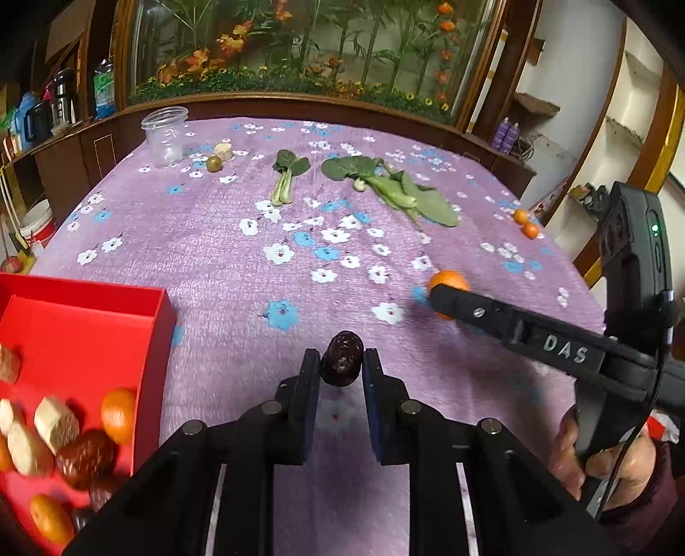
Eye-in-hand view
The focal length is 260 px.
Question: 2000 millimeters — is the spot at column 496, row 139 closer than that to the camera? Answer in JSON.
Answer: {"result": true}

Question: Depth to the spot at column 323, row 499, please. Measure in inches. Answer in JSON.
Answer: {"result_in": 4.4}

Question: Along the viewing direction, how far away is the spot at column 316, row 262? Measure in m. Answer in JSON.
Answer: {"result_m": 0.235}

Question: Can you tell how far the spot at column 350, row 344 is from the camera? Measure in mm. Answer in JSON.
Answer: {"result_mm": 122}

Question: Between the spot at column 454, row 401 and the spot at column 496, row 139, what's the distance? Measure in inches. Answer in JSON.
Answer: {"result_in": 63.2}

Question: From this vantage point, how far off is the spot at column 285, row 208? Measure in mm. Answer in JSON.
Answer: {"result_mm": 279}

